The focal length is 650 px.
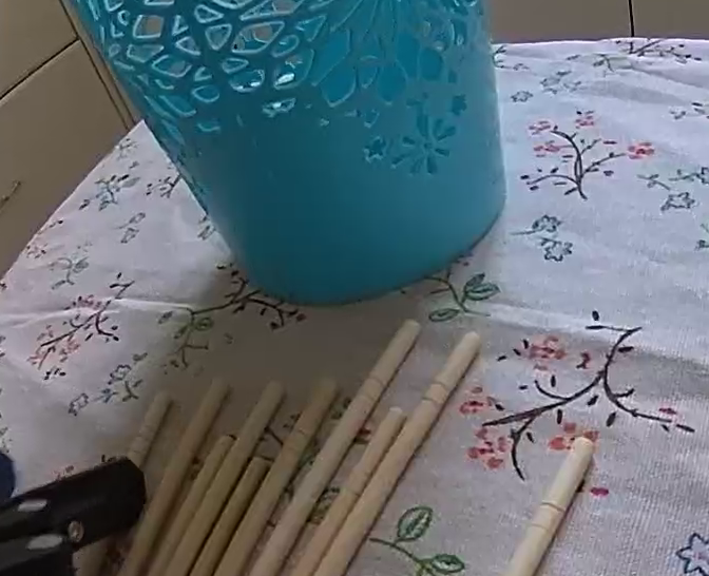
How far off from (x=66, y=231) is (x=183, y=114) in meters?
0.20

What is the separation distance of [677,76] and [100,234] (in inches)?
11.01

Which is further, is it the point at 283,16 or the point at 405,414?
the point at 405,414

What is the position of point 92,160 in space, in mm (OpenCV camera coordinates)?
(-599, -314, 1386)

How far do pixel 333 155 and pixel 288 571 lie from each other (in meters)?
0.10

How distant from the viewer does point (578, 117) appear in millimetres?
250

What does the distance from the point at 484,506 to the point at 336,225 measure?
0.09 m

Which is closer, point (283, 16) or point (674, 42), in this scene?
point (283, 16)

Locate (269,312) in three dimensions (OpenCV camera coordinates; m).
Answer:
(-0.028, 0.008, 0.216)

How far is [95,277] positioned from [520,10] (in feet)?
2.88

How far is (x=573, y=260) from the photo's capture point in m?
0.19

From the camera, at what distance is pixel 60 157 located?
4.288 feet

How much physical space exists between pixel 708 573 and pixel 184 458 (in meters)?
0.14

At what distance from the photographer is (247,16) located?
0.457 ft

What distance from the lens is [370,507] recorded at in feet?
0.46

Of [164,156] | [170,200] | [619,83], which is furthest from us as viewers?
[164,156]

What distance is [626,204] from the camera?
0.20 meters

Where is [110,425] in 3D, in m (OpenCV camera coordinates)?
(-0.082, 0.041, 0.201)

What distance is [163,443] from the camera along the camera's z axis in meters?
0.19

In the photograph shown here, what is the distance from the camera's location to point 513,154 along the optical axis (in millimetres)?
242

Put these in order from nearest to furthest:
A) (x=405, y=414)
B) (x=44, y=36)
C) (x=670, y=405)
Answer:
(x=670, y=405)
(x=405, y=414)
(x=44, y=36)

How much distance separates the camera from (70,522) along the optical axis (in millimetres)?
137
